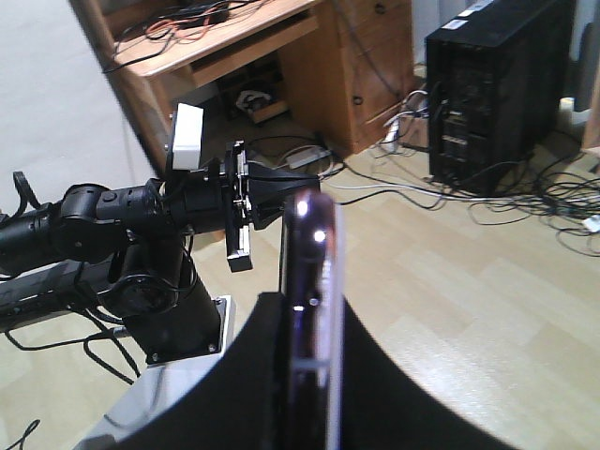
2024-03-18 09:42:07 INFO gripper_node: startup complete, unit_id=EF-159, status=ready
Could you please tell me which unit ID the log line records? The log line records the unit ID EF-159.
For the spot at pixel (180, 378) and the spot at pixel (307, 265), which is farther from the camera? The spot at pixel (180, 378), by depth.
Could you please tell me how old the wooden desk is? I'm sorry, but I can't tell the desk's age from this photo.
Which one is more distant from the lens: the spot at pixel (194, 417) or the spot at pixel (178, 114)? That's the spot at pixel (178, 114).
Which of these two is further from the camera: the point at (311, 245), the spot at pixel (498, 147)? Looks like the spot at pixel (498, 147).
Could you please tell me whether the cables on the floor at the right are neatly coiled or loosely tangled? The cables there are loosely tangled across the floor.
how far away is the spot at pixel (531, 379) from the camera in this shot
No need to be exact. Close to 122 cm.
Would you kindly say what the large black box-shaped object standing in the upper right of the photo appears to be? It appears to be a desktop computer tower.
